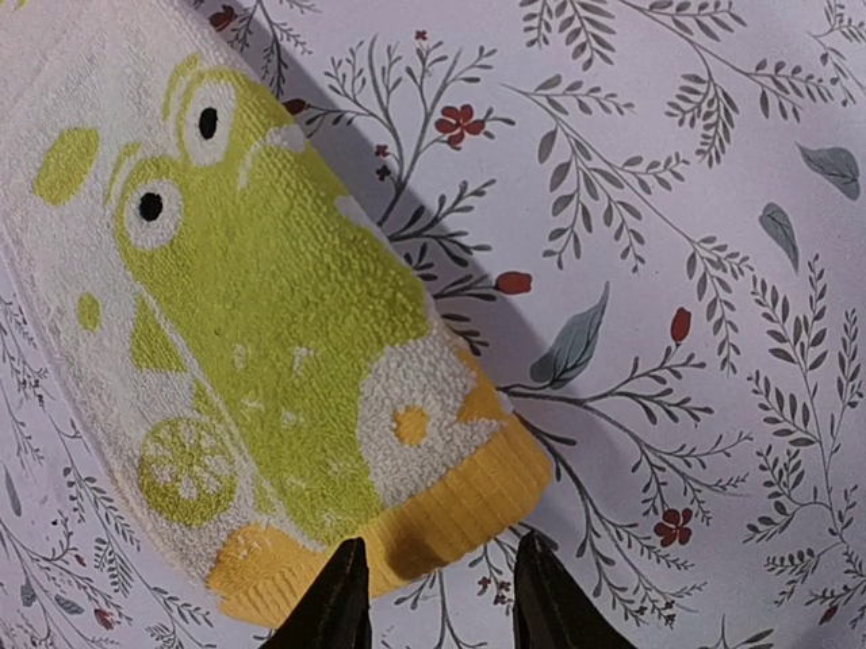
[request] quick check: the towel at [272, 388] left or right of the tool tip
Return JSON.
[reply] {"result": "left"}
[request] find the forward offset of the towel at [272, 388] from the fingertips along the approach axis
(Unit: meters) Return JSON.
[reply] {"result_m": 0.032}
